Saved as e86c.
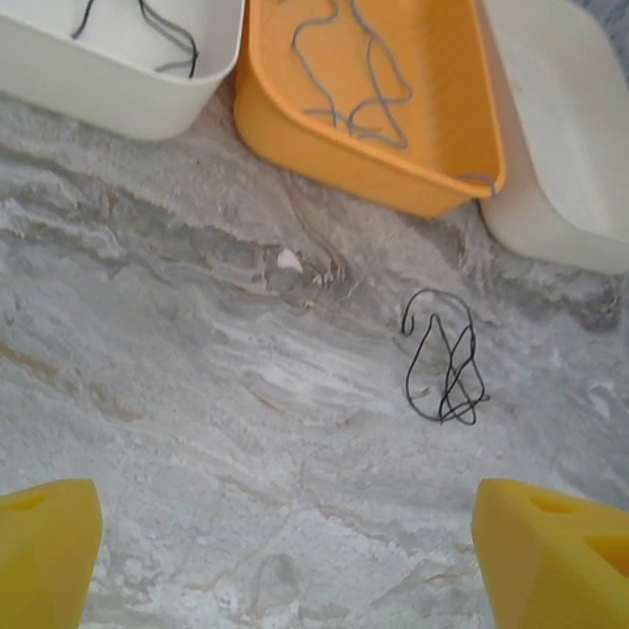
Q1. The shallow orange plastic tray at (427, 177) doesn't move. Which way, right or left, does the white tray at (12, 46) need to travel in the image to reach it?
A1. right

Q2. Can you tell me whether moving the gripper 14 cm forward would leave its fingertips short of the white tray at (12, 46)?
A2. yep

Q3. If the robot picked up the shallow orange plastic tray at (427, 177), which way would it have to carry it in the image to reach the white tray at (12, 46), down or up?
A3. up

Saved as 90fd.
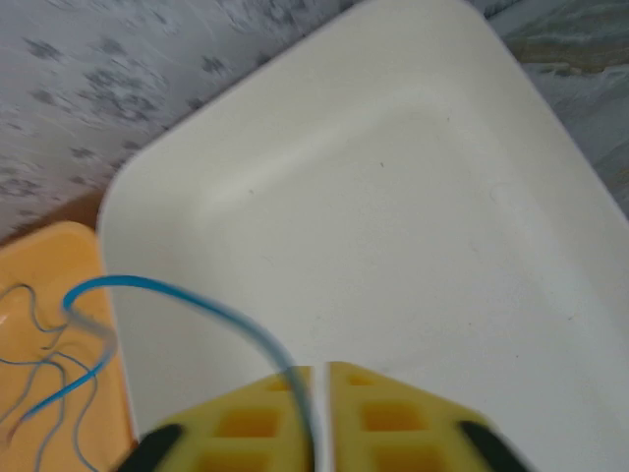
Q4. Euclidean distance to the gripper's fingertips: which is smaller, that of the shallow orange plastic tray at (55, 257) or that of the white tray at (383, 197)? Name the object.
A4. the white tray

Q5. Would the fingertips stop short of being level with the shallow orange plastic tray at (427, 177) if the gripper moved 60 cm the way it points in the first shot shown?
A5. nope

